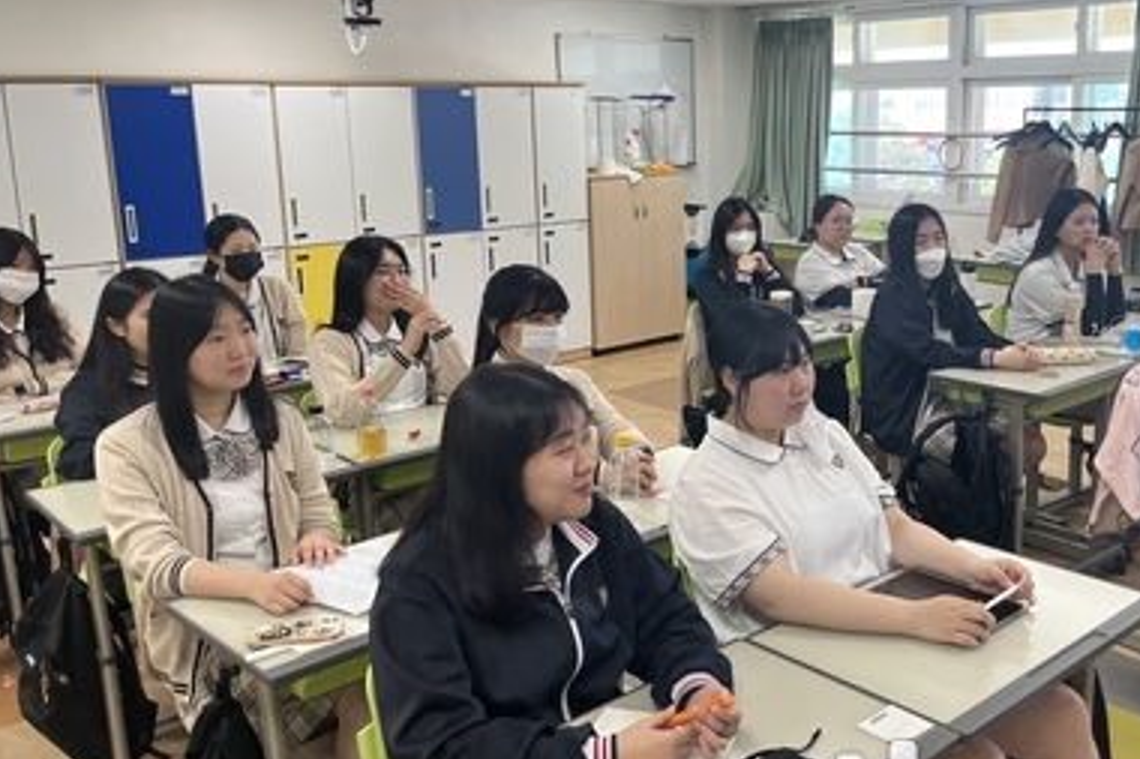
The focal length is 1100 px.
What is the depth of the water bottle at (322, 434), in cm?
347.3
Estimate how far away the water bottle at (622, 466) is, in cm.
287.7
